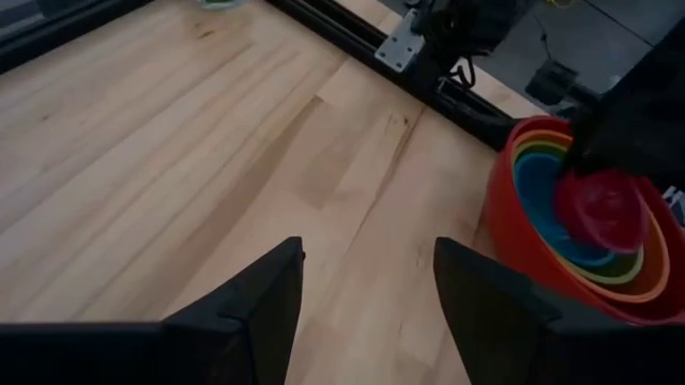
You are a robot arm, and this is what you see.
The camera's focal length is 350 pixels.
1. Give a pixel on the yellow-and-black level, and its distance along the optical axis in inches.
I can't find the yellow-and-black level in this picture.
2. Which is farther away in this picture, the surface at (x=470, y=31) or the black frame rail at (x=429, y=64)? Answer in a sentence.
That's the black frame rail at (x=429, y=64).
3. What's the camera depth reading for the surface at (x=595, y=154) in inches? Answer in a sentence.
The surface at (x=595, y=154) sits about 13.1 in away.
4. Give a pixel on a pink bowl, and its distance along the optical axis in inches.
(x=605, y=209), 15.4 in
5. Estimate the true distance between the surface at (x=200, y=274) and the surface at (x=626, y=105). [inches] Answer in a sentence.
That's roughly 15.8 in.
